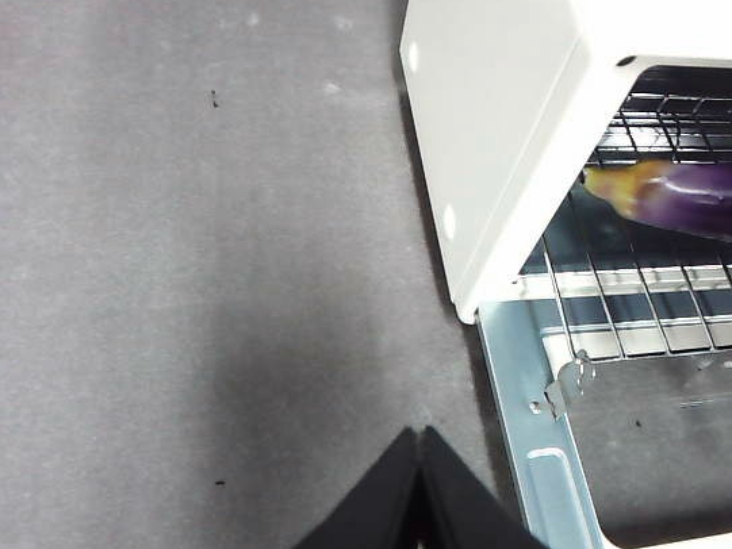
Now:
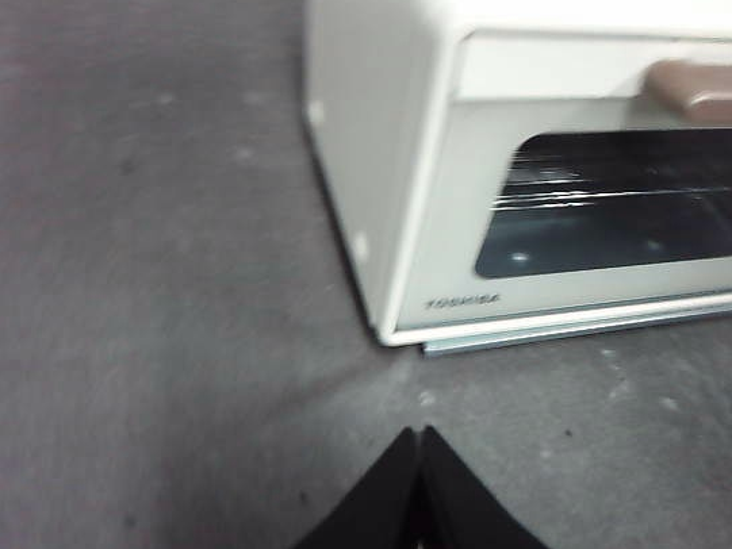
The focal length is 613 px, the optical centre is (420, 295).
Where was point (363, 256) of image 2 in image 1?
[449, 232]
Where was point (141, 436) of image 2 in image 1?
[228, 394]
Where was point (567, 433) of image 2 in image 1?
[637, 423]
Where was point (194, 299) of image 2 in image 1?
[278, 254]
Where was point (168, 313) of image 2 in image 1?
[253, 267]
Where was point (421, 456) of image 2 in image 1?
on the gripper
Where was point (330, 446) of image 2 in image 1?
[403, 421]
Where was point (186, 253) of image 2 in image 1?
[270, 203]
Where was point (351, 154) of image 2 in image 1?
[447, 123]
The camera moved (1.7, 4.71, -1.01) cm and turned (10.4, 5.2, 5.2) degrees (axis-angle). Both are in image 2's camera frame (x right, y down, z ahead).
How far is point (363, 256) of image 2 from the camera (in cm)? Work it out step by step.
Same point in image 1: (449, 232)
Lens distortion: small
Without the rotation = (449, 232) rotated by (-10.4, -5.2, -5.2) degrees = (392, 344)
Shift in y = 344 − 256 = 88 px
Pixels from centre = 344 − 295 = 49 px
Depth = (focal length × move down − pixels from centre × move ahead) ÷ shift = (613 × 4.71 − 49 × (-1.01)) ÷ 88 = (2887.23 − (-49.49)) ÷ 88 = 2936.72 ÷ 88 = 33.4 cm
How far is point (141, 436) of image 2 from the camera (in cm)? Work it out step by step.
Same point in image 1: (228, 394)
Lens distortion: small
Without the rotation = (228, 394) rotated by (-10.4, -5.2, -5.2) degrees = (169, 540)
Shift in y = 540 − 436 = 104 px
Pixels from centre = 540 − 295 = 245 px
Depth = (focal length × move down − pixels from centre × move ahead) ÷ shift = (613 × 4.71 − 245 × (-1.01)) ÷ 104 = (2887.23 − (-247.45)) ÷ 104 = 3134.68 ÷ 104 = 30.1 cm
